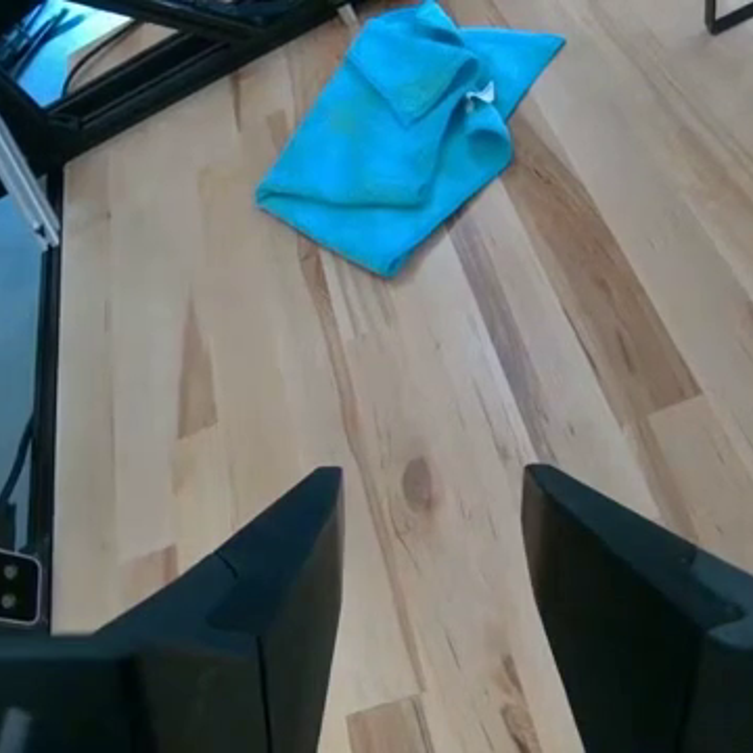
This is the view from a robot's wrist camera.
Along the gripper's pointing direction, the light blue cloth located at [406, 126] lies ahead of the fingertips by 428 mm.
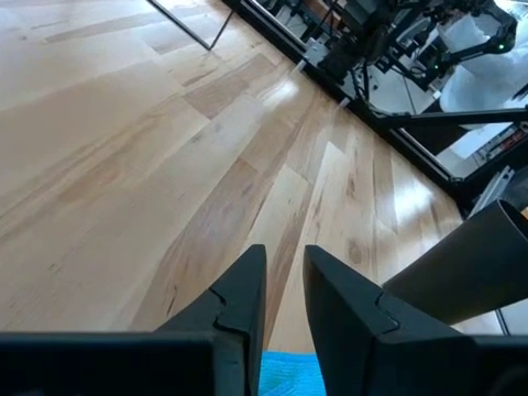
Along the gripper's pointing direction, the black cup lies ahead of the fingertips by 151 mm.
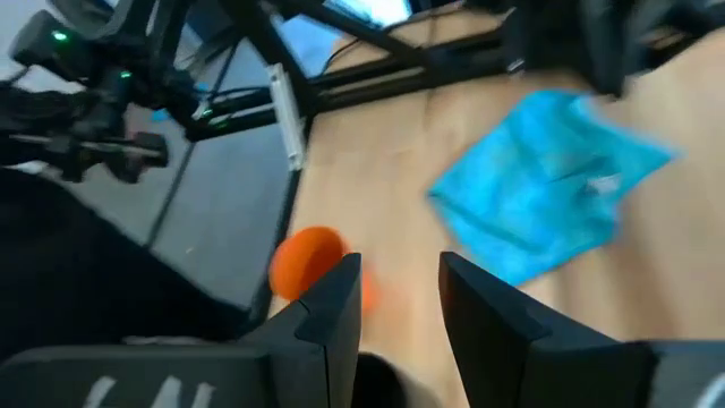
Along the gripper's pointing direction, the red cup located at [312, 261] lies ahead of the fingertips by 225 mm.
